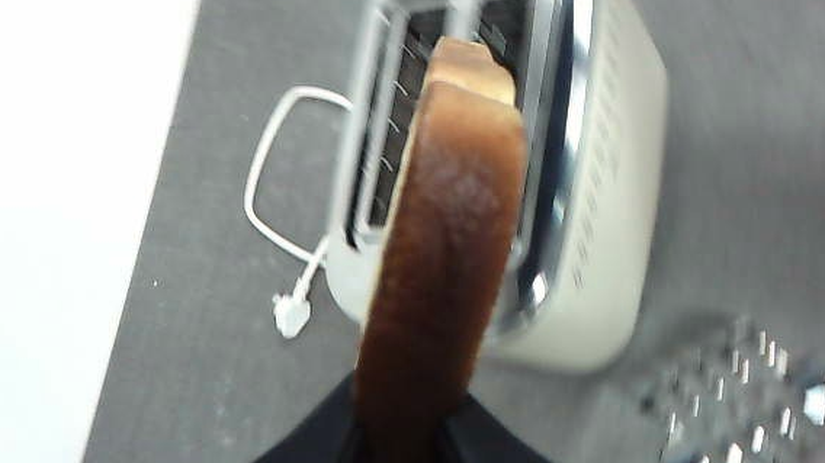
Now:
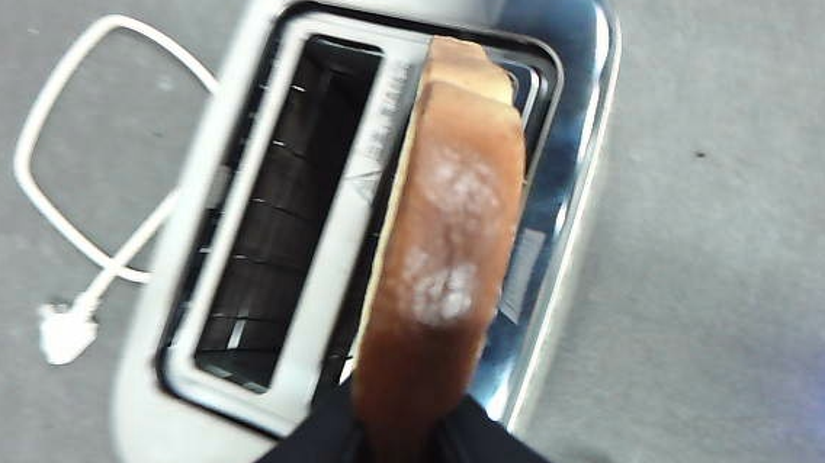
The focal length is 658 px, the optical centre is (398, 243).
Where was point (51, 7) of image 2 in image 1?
[254, 99]
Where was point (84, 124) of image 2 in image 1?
[285, 168]
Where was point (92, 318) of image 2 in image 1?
[306, 298]
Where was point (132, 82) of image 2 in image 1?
[313, 130]
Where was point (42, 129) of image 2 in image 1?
[258, 181]
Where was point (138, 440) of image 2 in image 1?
[338, 283]
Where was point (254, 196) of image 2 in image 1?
[389, 122]
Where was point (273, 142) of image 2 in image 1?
[396, 87]
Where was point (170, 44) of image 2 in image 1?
[335, 97]
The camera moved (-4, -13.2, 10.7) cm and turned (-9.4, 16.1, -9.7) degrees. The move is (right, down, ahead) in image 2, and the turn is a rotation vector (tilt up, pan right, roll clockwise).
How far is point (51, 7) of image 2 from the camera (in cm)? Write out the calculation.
Match in image 1: (254, 99)
Lens distortion: small
Corrected for the turn = (254, 99) rotated by (9.4, -16.1, 9.7) degrees = (69, -87)
Parallax in y = -87 - 7 = -94 px
Pixels from centre = -87 - 243 = -330 px
Depth = (focal length * move down - pixels from centre * move ahead) / parallax = (658 * (-13.2) - (-330) * 10.7) / (-94) = (-8685.6 - (-3531)) / (-94) = -5154.6 / (-94) = 54.8 cm
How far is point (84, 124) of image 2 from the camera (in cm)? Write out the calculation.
Match in image 1: (285, 168)
Lens distortion: small
Corrected for the turn = (285, 168) rotated by (9.4, -16.1, 9.7) degrees = (98, 5)
Parallax in y = 5 - 124 = -119 px
Pixels from centre = 5 - 243 = -238 px
Depth = (focal length * move down - pixels from centre * move ahead) / parallax = (658 * (-13.2) - (-238) * 10.7) / (-119) = (-8685.6 - (-2546.6)) / (-119) = -6139 / (-119) = 51.6 cm
